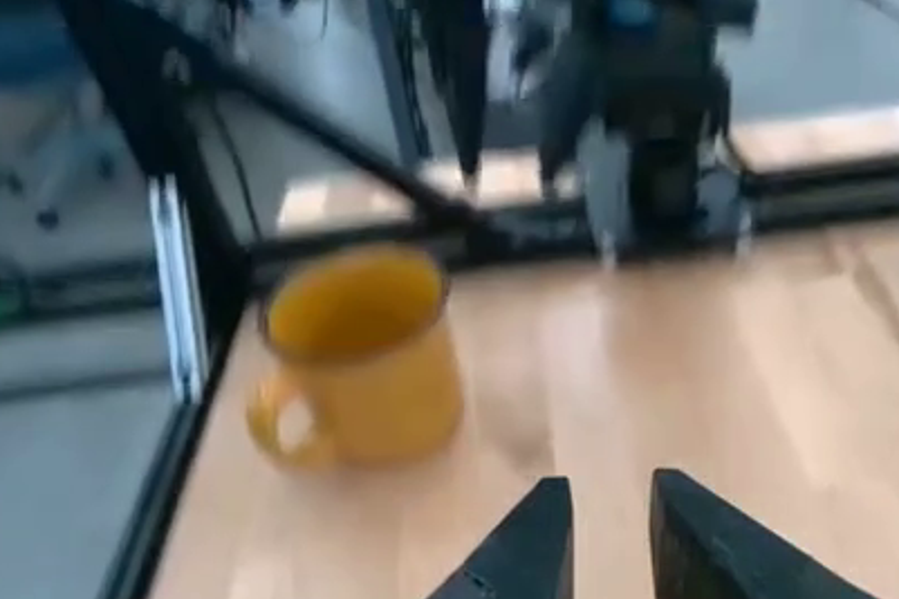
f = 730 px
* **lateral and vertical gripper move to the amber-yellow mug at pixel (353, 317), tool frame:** 13.2 centimetres to the left, 6.3 centimetres down.
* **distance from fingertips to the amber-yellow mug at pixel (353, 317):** 39.4 centimetres.
